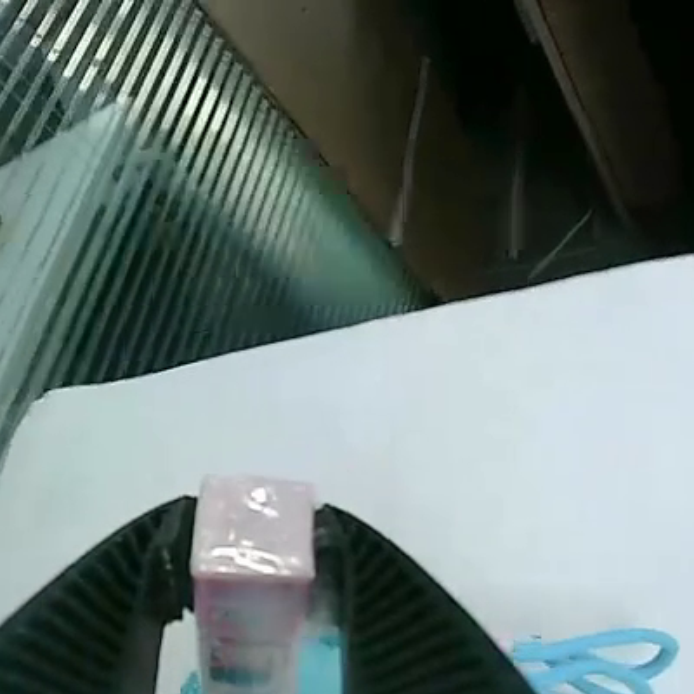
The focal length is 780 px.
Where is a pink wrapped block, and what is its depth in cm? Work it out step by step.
Position in the image: (255, 608)
Endpoints: (193, 602), (309, 602)
Apparent size = 309 − 193 = 116 px
Physical size ≈ 1.9 cm
Depth = focal length × physical size / apparent size = 780 × 1.9 / 116 = 12.8 cm
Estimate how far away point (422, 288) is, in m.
1.570
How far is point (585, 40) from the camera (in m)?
1.242
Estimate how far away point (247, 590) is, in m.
0.123
